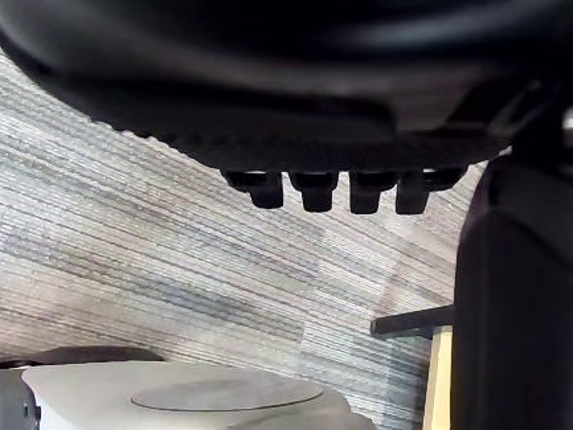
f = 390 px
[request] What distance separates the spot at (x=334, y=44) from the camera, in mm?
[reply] 41 mm
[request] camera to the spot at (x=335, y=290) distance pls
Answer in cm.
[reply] 49.5 cm
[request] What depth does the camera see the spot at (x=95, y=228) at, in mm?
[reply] 411 mm
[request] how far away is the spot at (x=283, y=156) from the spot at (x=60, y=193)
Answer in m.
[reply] 0.401 m
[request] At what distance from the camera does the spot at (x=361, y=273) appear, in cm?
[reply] 51.7 cm
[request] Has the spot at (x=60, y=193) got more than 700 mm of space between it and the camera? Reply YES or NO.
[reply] NO
